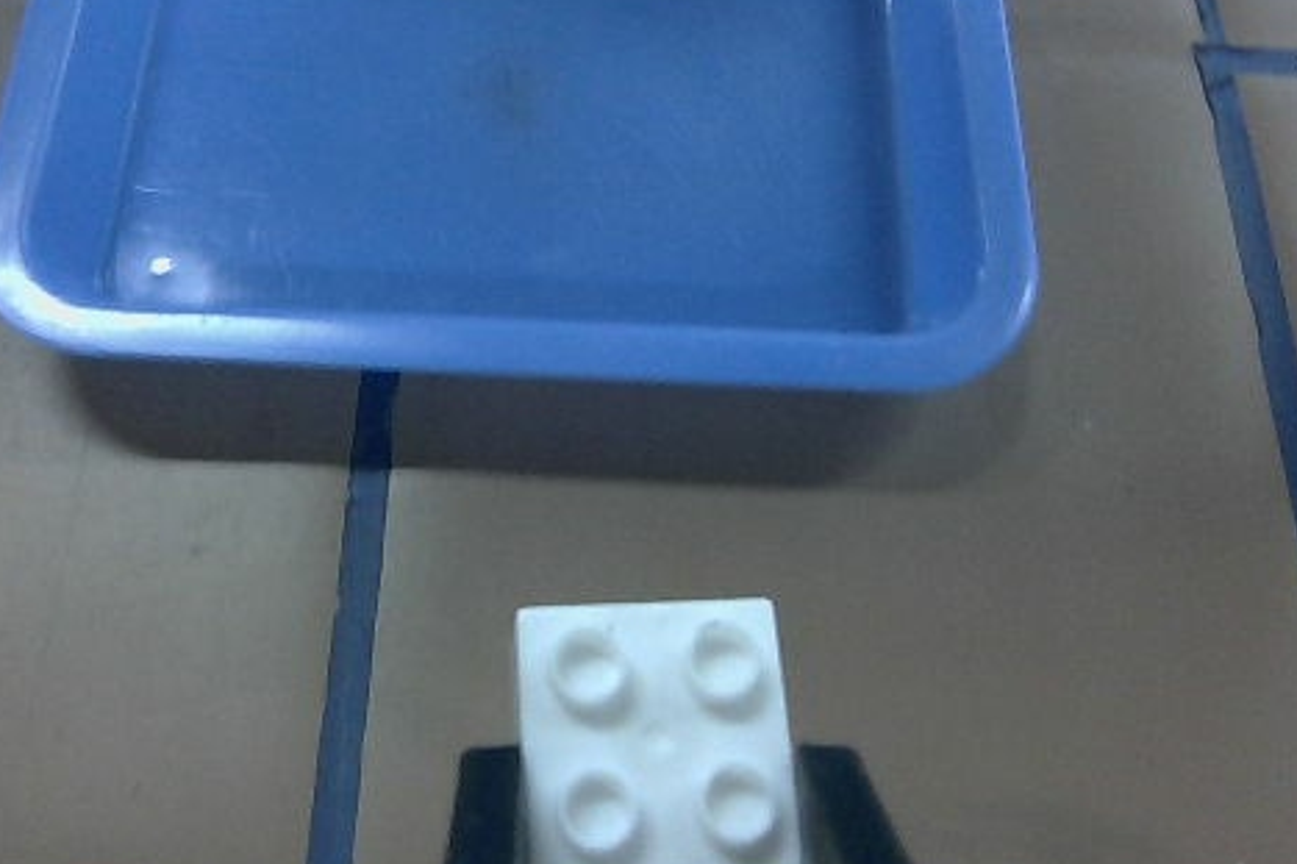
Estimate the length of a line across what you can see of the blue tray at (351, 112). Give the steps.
Real size: about 26.6 cm
Edge pixels: (20, 43), (1006, 43)
Apparent size = 1006 - 20 = 986 px
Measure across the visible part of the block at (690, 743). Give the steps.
Real size: about 3.0 cm
Edge pixels: (523, 750), (789, 740)
Apparent size = sqrt((789 - 523)^2 + (750 - 740)^2) = 266 px
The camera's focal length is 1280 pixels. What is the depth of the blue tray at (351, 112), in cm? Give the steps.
Distance from the camera = focal length * real size / apparent size = 1280 * 26.6 / 986 = 34.5 cm
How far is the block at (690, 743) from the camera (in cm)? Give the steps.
Distance from the camera = focal length * real size / apparent size = 1280 * 3.0 / 266 = 14.4 cm
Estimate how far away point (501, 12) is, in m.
0.386
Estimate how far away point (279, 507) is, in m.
0.319
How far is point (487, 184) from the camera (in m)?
0.360
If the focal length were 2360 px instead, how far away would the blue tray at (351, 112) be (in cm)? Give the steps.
Distance from the camera = focal length * real size / apparent size = 2360 * 26.6 / 986 = 63.7 cm
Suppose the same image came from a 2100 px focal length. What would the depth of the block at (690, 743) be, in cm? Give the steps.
Distance from the camera = focal length * real size / apparent size = 2100 * 3.0 / 266 = 23.7 cm
